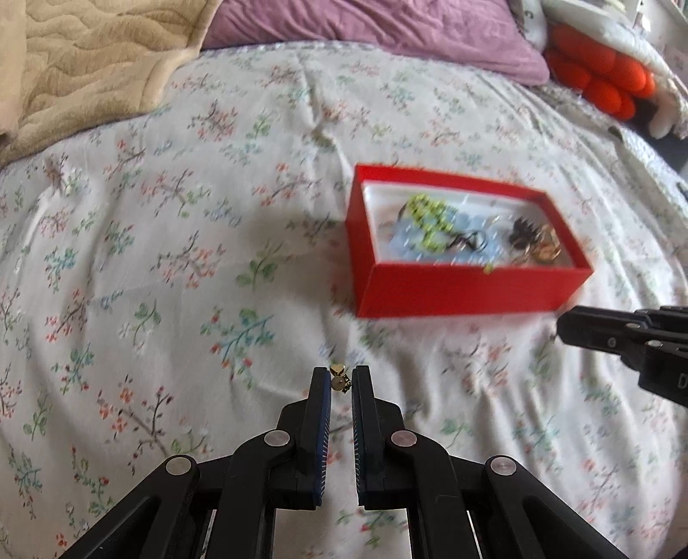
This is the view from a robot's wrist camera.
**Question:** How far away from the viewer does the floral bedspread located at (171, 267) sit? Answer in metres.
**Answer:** It's roughly 0.206 metres from the lens.

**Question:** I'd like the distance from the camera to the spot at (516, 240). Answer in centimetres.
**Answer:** Looks like 22.1 centimetres.

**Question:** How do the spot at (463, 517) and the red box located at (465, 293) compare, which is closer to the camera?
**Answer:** The spot at (463, 517), it seems.

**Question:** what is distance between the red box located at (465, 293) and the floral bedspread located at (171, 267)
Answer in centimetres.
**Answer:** Roughly 20.5 centimetres.

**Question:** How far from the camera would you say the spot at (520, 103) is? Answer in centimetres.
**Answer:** It's about 40.8 centimetres away.

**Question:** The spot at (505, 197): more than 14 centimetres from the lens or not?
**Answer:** yes

